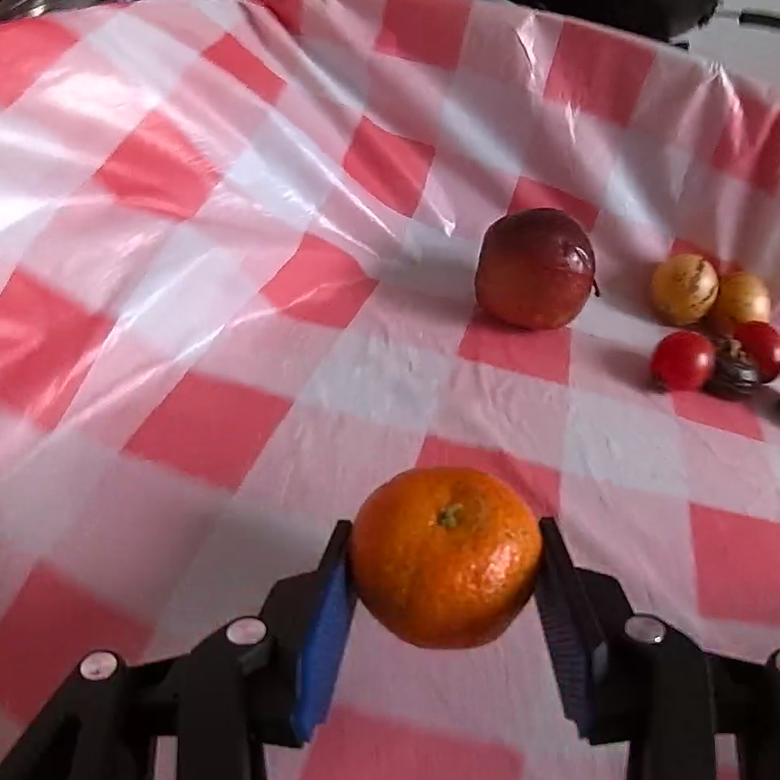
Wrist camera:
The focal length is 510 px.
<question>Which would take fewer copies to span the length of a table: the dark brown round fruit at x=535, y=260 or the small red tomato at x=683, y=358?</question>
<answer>the dark brown round fruit</answer>
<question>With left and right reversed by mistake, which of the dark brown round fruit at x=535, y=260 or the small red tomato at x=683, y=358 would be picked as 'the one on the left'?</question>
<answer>the small red tomato</answer>
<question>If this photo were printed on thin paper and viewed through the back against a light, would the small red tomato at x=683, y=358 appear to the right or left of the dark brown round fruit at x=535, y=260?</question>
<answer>left</answer>
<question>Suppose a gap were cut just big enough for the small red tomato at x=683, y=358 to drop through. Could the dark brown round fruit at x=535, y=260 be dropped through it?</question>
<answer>no</answer>
